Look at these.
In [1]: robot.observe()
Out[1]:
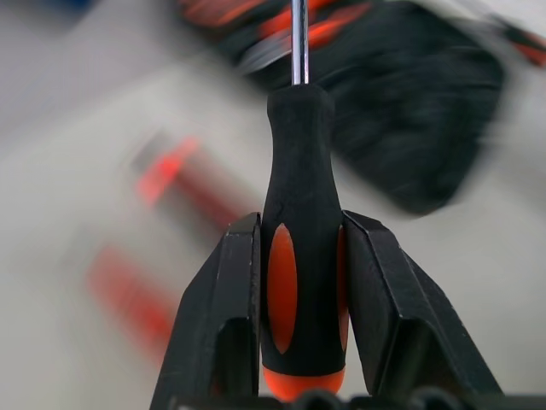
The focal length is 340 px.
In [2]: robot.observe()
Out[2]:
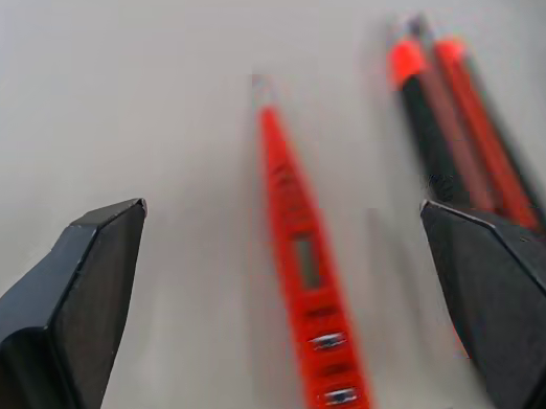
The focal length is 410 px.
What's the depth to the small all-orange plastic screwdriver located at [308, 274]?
12.2 centimetres

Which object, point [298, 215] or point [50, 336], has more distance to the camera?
Point [298, 215]

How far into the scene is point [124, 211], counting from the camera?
8.8 centimetres

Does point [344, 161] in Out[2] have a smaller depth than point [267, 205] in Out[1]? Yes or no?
No

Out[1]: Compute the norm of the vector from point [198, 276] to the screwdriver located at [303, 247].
2.6 centimetres

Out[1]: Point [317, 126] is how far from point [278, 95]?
1.5 centimetres

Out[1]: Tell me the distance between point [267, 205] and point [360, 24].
27.1 centimetres

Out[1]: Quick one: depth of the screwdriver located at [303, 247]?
8.1 centimetres

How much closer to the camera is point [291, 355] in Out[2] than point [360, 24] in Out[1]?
17.7 centimetres

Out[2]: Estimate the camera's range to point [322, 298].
11.9 centimetres

